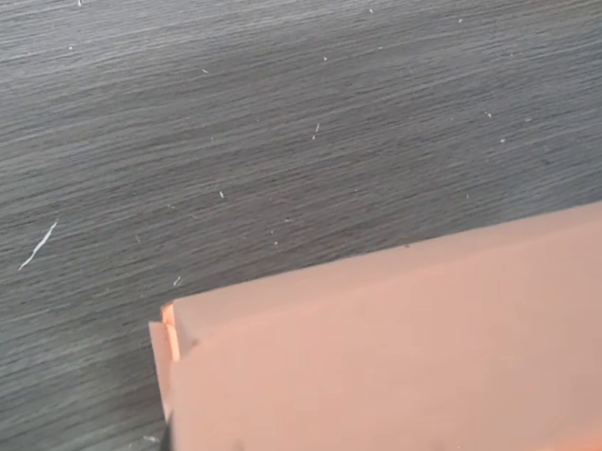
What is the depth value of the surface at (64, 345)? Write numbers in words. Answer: eighteen centimetres
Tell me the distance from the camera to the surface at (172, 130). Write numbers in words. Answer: twenty-two centimetres
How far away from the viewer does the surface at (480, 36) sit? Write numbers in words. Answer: twenty-nine centimetres
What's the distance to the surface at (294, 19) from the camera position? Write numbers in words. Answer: twenty-six centimetres
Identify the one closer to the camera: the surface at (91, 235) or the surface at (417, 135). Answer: the surface at (91, 235)
